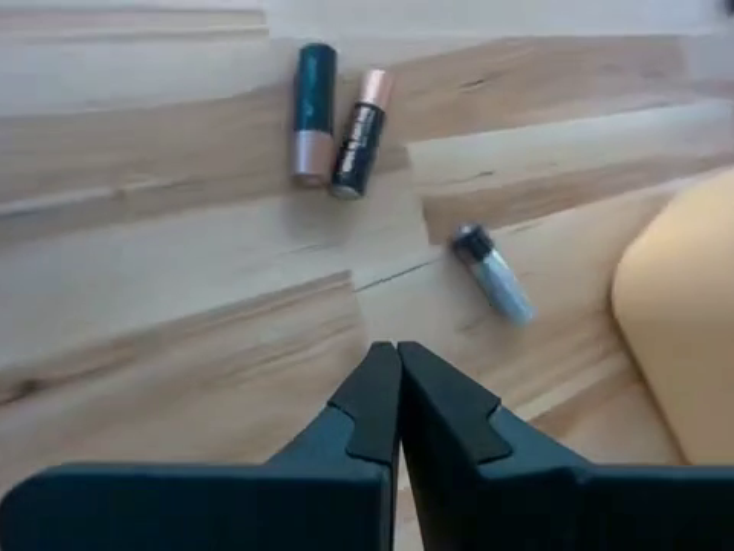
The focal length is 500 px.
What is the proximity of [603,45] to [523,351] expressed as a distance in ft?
0.581

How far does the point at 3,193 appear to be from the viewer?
136 mm

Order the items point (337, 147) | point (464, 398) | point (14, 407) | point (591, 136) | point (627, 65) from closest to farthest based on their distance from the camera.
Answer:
point (464, 398)
point (14, 407)
point (337, 147)
point (591, 136)
point (627, 65)

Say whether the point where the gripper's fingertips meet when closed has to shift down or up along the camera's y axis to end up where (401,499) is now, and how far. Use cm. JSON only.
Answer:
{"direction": "down", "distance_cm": 6.7}

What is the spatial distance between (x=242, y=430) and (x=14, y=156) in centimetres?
10.7

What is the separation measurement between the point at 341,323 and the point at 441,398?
0.110 m

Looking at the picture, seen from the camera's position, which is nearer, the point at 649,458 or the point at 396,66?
the point at 396,66

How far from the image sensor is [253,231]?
0.170m

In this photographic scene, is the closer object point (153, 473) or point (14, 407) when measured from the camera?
point (153, 473)

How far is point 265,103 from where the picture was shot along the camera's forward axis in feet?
0.575

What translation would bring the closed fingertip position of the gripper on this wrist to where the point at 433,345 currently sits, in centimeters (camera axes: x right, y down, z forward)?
(1.9, 0.9, 9.4)

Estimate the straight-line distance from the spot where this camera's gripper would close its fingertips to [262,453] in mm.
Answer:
82

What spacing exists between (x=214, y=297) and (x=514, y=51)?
183 mm

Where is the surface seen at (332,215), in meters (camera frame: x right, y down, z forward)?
(-0.013, -0.023, 0.185)

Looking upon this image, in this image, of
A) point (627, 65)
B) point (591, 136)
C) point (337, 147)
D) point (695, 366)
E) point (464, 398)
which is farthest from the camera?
point (627, 65)

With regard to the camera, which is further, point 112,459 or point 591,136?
point 591,136

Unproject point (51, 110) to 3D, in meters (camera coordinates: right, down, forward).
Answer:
(-0.093, -0.048, 0.143)

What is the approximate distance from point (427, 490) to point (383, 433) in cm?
2.3

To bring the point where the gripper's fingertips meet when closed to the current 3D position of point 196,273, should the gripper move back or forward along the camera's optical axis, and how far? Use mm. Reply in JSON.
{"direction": "forward", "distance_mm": 50}

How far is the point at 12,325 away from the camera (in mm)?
134

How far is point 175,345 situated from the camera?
155mm

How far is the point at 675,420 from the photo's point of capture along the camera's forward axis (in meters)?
0.259

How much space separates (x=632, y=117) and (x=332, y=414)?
28.4 cm

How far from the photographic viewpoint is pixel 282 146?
0.582 feet

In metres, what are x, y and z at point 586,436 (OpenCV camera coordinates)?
(0.109, 0.080, 0.246)

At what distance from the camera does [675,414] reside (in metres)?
0.258

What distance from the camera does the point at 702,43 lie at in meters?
0.325
